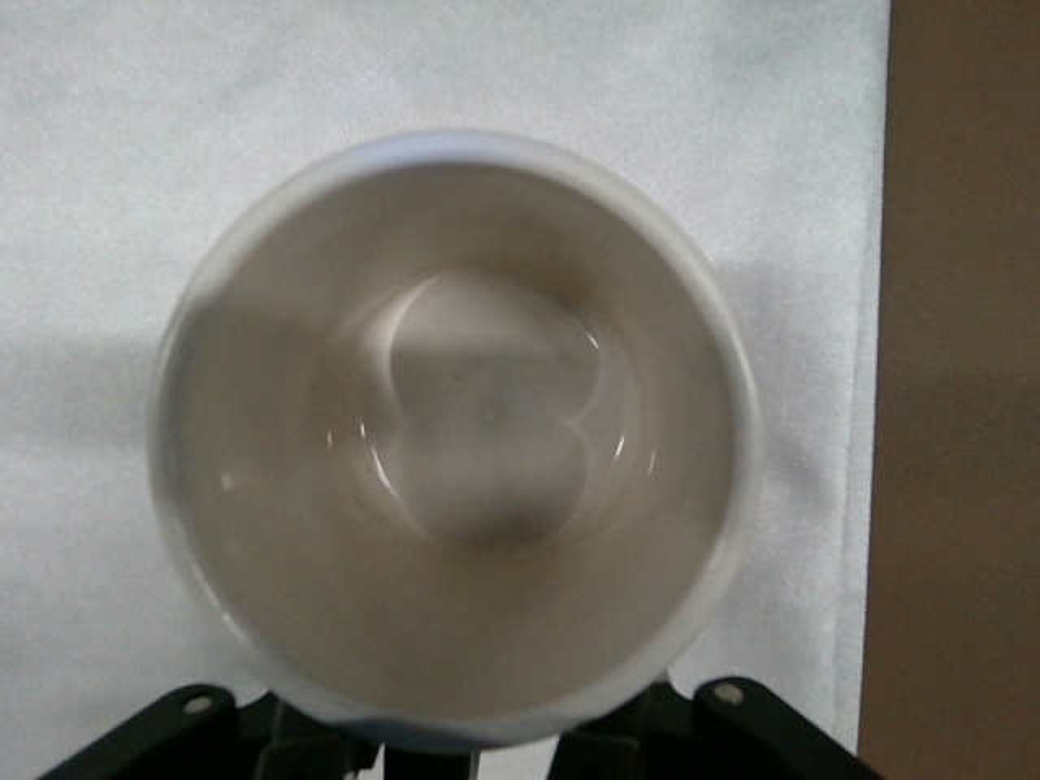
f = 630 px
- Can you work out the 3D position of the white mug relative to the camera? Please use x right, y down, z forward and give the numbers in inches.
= (-0.7, 0.7, 6.8)
